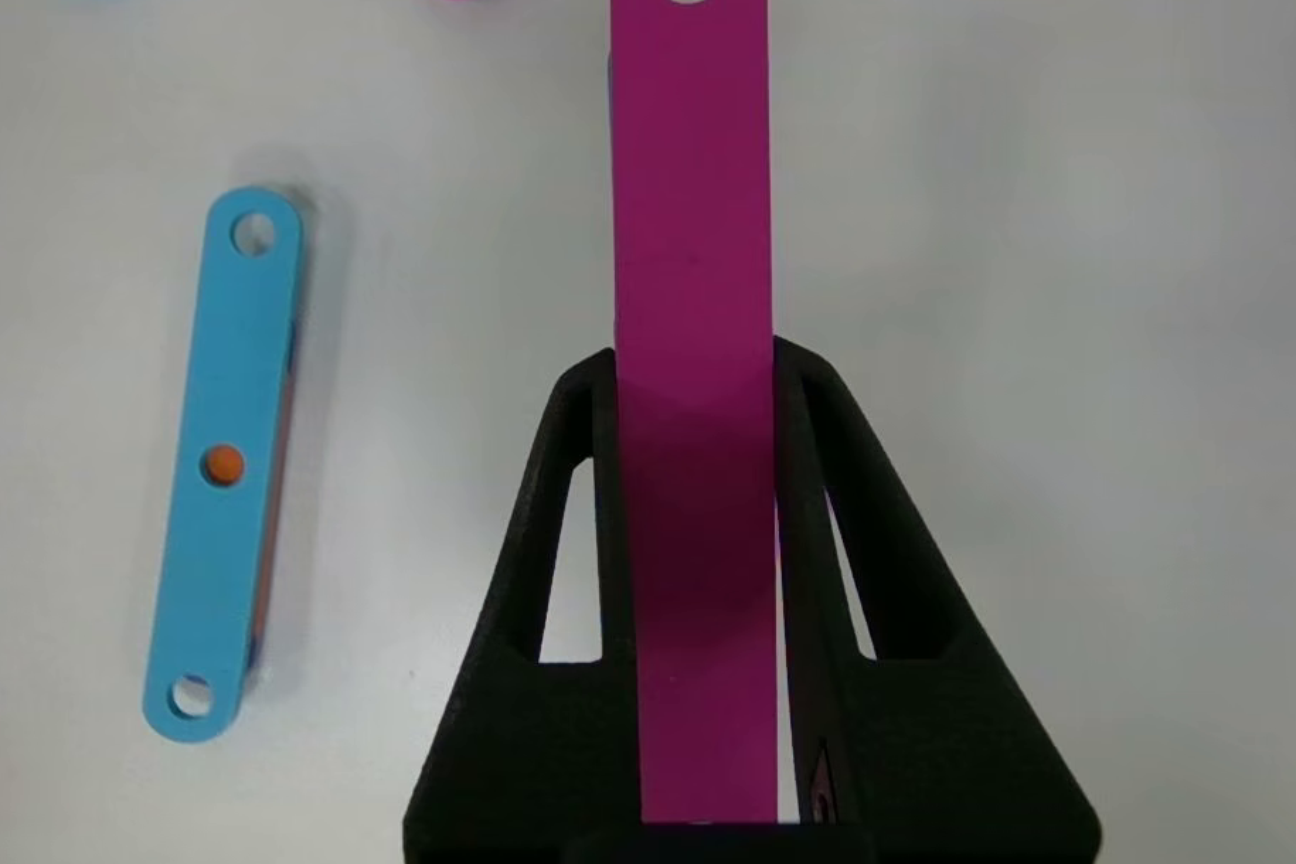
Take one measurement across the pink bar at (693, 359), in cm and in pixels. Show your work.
Physical size ~ 2.1 cm
Edges: (617, 361), (774, 358)
Size in pixels = sqrt((774 - 617)**2 + (361 - 358)**2) = 157 px
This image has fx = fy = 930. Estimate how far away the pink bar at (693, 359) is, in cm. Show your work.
Depth = focal length * physical size / size in pixels = 930 * 2.1 / 157 = 12.4 cm
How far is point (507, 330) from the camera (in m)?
0.21
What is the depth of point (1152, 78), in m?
0.22
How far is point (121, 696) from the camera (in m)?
0.21
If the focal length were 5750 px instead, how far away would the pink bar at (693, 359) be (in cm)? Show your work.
Depth = focal length * physical size / size in pixels = 5750 * 2.1 / 157 = 76.9 cm
